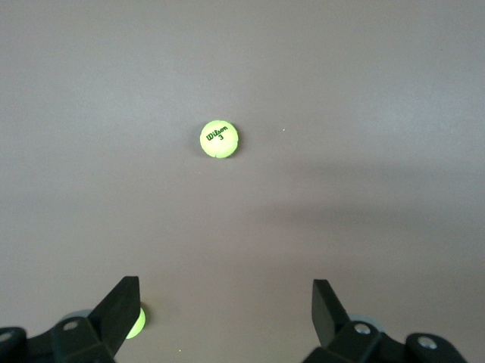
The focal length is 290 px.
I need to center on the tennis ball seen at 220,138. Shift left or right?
left
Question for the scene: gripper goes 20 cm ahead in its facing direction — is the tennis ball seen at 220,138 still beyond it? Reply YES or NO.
YES
